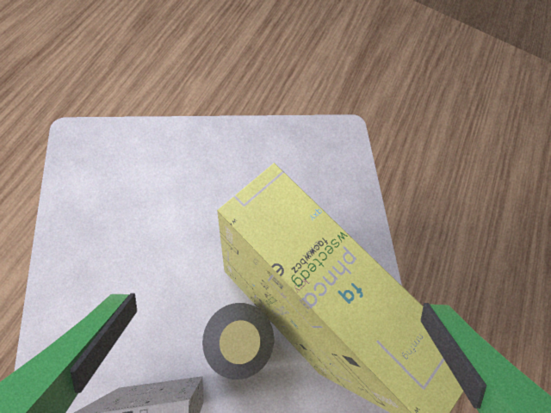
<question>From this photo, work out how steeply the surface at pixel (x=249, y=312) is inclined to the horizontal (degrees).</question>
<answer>56°</answer>
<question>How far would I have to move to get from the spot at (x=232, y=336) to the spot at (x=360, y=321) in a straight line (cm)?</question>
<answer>11.2 centimetres</answer>
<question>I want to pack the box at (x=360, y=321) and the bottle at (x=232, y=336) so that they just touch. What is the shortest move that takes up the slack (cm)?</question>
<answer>0.7 centimetres</answer>
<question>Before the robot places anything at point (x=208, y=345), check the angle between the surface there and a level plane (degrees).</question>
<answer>56°</answer>
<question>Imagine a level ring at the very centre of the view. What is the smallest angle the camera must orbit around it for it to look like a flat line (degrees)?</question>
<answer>69°</answer>
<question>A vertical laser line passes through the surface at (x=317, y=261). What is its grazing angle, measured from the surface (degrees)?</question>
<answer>90°</answer>
